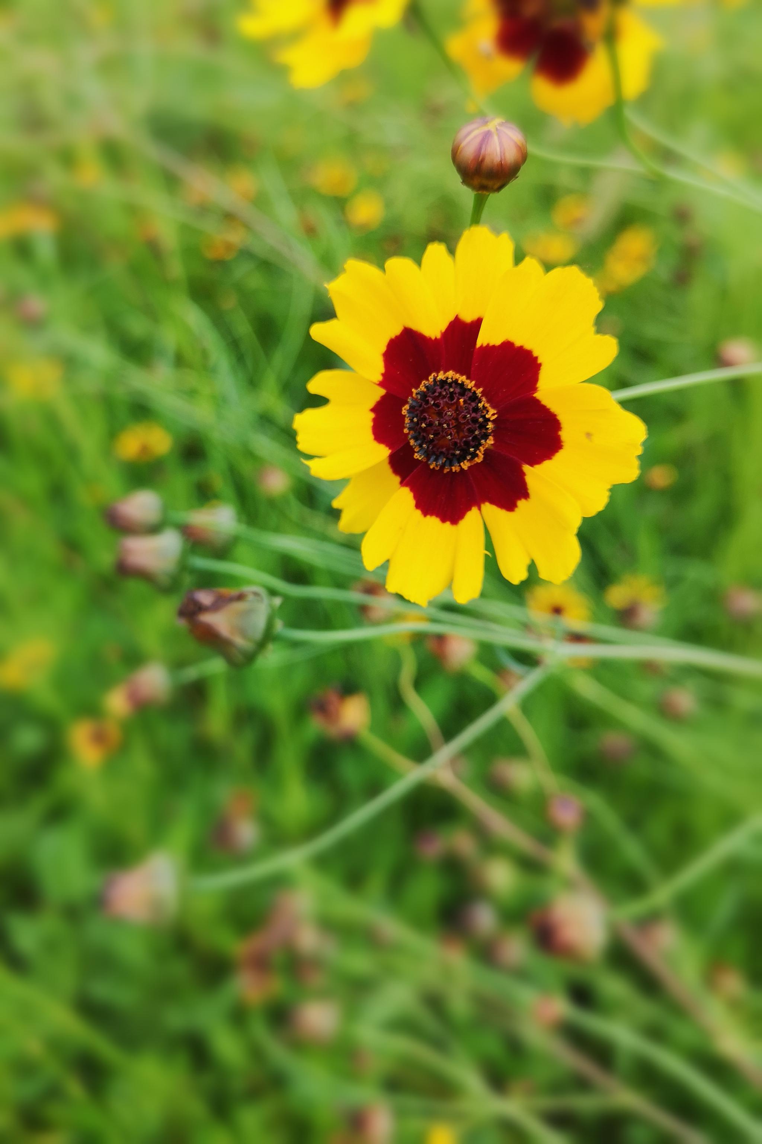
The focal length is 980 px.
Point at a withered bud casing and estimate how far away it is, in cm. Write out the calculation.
Pixel: (231, 620)
Endpoints: (179, 609), (274, 630)
Size in pixels = √((274 - 179)² + (630 - 609)²) = 97 px
Real size ≈ 1.0 cm
Depth = focal length · real size / size in pixels = 980 · 1.0 / 97 = 10.1 cm
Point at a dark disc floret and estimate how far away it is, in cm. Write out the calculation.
Pixel: (448, 422)
Endpoints: (437, 373), (458, 470)
Size in pixels = √((458 - 437)² + (470 - 373)²) = 99 px
Real size ≈ 1.0 cm
Depth = focal length · real size / size in pixels = 980 · 1.0 / 99 = 9.9 cm
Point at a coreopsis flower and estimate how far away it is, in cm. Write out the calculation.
Pixel: (466, 416)
Endpoints: (462, 237), (479, 590)
Size in pixels = √((479 - 462)² + (590 - 237)²) = 353 px
Real size ≈ 3.6 cm
Depth = focal length · real size / size in pixels = 980 · 3.6 / 353 = 10.0 cm
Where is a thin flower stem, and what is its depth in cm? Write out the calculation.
Pixel: (379, 801)
Endpoints: (194, 890), (547, 674)
Size in pixels = √((547 - 194)² + (890 - 674)²) = 414 px
Real size ≈ 4.6 cm
Depth = focal length · real size / size in pixels = 980 · 4.6 / 414 = 10.9 cm
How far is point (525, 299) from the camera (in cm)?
9.3
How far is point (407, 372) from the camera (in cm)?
10.1
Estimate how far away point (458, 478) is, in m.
0.105
